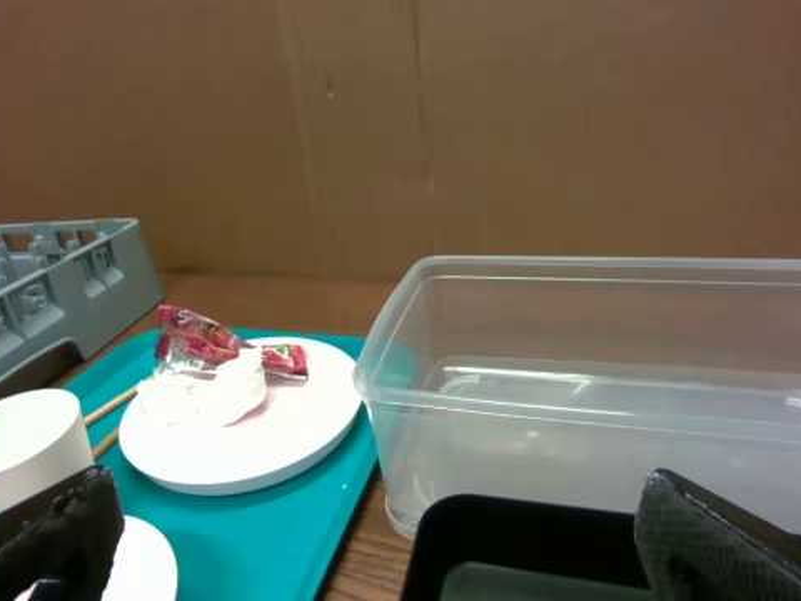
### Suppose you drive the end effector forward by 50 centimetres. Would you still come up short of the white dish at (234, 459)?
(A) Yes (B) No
(B)

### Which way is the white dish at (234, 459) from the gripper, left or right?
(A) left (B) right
(A)

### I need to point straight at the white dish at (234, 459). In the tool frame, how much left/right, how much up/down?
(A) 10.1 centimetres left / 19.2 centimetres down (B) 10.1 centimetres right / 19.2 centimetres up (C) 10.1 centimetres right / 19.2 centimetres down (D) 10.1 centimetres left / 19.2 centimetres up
(A)

